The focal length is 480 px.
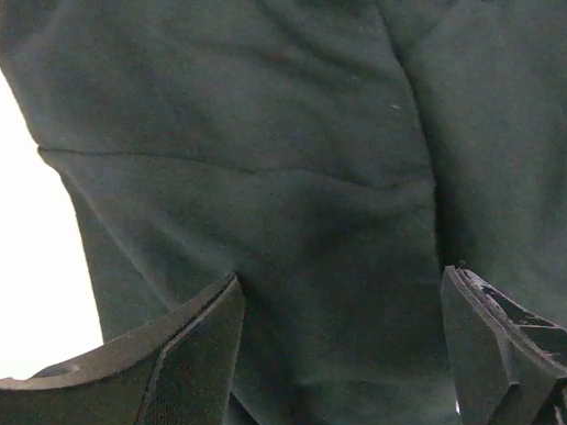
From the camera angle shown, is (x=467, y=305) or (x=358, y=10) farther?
(x=358, y=10)

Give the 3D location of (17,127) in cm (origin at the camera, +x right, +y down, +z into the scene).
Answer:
(-10.9, -3.5, 21.2)

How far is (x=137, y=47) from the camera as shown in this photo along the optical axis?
0.171 m

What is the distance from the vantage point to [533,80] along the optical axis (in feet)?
0.500

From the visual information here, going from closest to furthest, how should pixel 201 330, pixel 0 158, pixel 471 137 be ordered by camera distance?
pixel 201 330 < pixel 471 137 < pixel 0 158

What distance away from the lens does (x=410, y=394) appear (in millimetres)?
162

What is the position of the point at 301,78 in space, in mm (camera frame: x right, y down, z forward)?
(7, -46, 164)

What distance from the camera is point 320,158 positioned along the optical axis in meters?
0.162

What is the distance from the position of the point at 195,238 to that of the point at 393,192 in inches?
2.72

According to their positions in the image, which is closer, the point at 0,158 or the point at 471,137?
the point at 471,137

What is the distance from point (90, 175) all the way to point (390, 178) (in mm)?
103

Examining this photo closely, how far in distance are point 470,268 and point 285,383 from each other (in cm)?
7.7

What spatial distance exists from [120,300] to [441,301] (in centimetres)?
12.4

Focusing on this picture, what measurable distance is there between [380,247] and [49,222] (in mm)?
140

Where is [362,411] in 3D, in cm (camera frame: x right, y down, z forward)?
(2.8, 7.1, 16.5)

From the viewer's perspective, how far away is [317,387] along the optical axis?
0.546 feet

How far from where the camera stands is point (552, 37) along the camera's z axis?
15.1 centimetres

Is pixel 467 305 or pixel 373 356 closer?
pixel 467 305

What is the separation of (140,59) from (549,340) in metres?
0.152

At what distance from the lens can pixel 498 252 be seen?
0.515ft

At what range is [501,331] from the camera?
0.303ft

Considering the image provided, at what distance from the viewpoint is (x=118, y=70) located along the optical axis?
17.1 cm

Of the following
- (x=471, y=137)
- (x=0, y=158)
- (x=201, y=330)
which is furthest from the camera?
(x=0, y=158)
